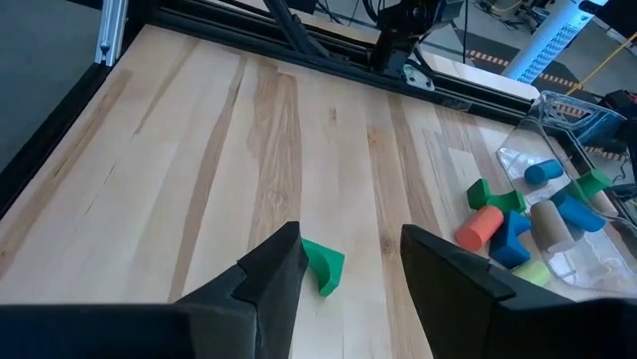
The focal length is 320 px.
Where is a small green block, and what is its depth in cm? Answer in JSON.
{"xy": [322, 264], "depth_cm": 27.8}
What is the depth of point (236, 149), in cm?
35.5
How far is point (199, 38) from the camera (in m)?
0.459
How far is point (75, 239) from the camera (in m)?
0.249
